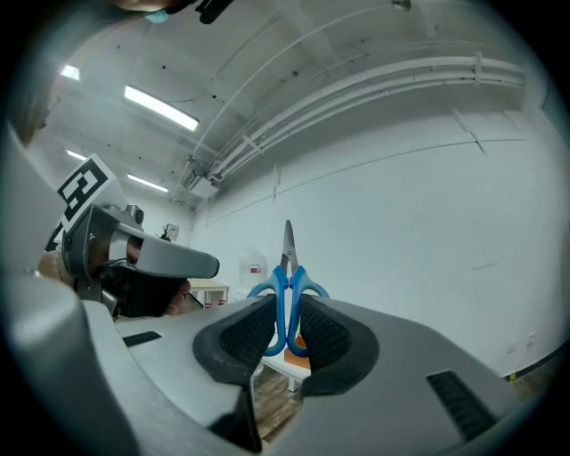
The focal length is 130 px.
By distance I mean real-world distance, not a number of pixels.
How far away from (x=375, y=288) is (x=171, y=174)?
4.888 metres

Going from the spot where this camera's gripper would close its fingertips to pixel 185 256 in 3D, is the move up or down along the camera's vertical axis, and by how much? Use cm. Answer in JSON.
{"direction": "up", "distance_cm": 2.6}

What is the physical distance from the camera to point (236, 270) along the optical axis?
6.667ft

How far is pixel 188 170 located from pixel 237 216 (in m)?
1.851

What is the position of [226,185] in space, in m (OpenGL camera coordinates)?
(-1.561, 1.108, -3.227)

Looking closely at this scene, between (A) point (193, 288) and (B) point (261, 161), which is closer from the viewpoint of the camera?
(A) point (193, 288)

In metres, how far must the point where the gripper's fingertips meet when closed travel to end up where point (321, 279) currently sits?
1.221

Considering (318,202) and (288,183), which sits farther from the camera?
(288,183)

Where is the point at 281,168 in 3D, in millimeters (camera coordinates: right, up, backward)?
(-80, 943, -2019)

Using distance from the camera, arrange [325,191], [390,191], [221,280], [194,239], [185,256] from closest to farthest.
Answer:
[185,256] → [390,191] → [325,191] → [221,280] → [194,239]

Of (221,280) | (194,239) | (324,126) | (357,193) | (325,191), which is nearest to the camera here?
(357,193)

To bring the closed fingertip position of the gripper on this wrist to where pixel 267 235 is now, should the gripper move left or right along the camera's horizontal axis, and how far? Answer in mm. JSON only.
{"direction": "left", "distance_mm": 254}

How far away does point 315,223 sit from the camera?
1.398 metres

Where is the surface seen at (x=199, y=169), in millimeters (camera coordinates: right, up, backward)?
(-1981, 1340, -2611)

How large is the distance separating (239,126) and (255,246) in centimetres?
228.5

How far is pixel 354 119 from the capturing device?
1414 millimetres

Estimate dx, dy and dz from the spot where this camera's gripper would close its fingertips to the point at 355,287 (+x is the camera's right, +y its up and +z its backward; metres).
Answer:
(0.578, -0.436, -0.889)

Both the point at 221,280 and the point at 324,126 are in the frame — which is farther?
the point at 221,280

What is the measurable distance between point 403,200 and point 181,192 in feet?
16.375

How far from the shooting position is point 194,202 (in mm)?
4099

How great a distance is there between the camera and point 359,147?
4.222ft

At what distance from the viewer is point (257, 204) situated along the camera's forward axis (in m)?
2.125

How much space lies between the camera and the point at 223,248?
2457 mm

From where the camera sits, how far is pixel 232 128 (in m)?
2.168

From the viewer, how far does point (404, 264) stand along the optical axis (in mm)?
810

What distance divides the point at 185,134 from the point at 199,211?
8.741 ft

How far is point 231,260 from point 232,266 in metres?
0.131
